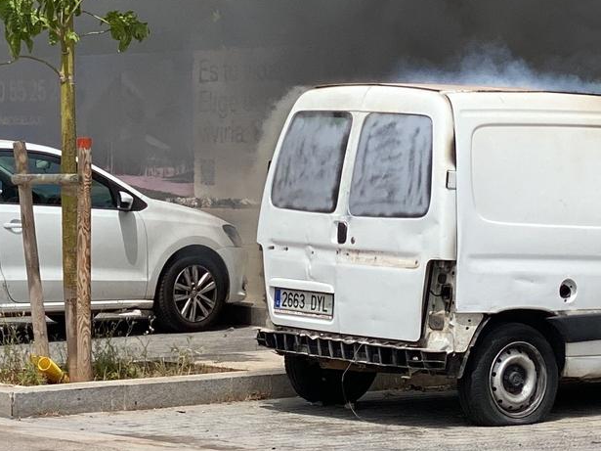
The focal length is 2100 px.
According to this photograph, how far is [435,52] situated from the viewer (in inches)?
802

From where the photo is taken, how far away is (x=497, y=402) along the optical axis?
1130cm

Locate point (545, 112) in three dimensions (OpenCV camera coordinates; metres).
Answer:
(1.32, -0.61, 11.35)

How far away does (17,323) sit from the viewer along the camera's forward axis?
15.6m

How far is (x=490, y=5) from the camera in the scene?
2036 centimetres

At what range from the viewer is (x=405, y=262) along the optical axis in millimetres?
10982

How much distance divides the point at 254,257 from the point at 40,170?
94.8 inches

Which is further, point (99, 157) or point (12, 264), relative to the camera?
point (99, 157)

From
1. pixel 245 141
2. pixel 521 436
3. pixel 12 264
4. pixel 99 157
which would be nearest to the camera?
pixel 521 436

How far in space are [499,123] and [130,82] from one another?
15.6 m

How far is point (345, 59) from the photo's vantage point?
21.1 meters

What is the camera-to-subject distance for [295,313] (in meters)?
11.6

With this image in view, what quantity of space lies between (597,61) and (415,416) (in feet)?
27.0

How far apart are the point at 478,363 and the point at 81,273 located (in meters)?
2.55

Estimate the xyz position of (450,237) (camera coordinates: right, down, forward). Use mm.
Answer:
(774, 59, 10890)

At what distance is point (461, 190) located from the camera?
35.8 ft

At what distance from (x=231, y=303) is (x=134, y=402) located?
4566 mm

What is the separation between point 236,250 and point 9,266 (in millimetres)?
2091

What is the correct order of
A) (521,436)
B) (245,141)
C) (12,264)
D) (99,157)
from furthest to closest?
(99,157)
(245,141)
(12,264)
(521,436)

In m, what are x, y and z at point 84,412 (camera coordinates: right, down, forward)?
(-1.23, 1.06, 11.92)

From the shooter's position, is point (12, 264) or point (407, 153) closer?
point (407, 153)

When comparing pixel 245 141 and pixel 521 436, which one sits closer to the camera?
pixel 521 436

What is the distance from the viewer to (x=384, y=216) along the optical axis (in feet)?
36.5
